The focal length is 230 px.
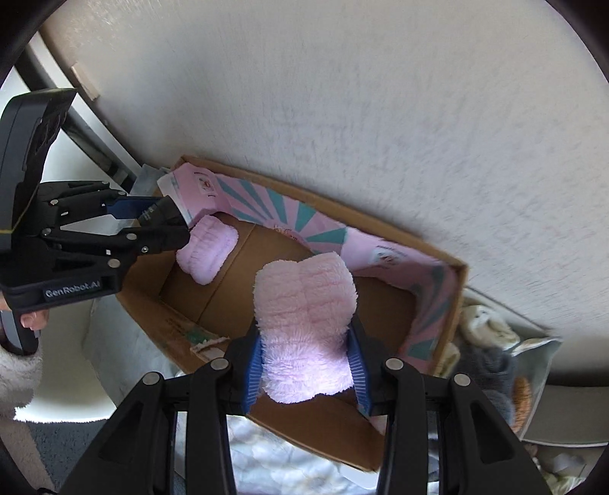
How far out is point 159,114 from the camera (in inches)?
6.63

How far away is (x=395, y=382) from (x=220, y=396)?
0.06 meters

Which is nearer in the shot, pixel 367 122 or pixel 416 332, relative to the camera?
pixel 367 122

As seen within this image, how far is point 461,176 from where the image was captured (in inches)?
3.84

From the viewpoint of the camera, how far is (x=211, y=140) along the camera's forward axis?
18.0 centimetres

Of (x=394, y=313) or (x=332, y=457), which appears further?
(x=394, y=313)

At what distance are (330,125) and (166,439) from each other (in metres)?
0.17

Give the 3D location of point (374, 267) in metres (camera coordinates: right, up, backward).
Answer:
(0.061, -0.006, -0.204)

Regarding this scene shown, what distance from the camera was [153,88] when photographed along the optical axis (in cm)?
13.4

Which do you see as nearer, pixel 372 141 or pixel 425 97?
pixel 425 97

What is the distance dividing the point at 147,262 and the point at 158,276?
2.8 centimetres

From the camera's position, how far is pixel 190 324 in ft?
0.76

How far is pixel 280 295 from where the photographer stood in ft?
0.35

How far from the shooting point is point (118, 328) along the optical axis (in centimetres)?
27.9

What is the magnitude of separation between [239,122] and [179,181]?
12.5cm

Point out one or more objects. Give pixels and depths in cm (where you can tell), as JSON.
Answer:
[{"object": "fluffy pink cloth", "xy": [305, 305], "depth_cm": 10.6}, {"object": "jar", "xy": [166, 221]}]

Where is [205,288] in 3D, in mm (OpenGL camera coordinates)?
(-121, -33, -262)

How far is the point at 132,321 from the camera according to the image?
28.1 cm
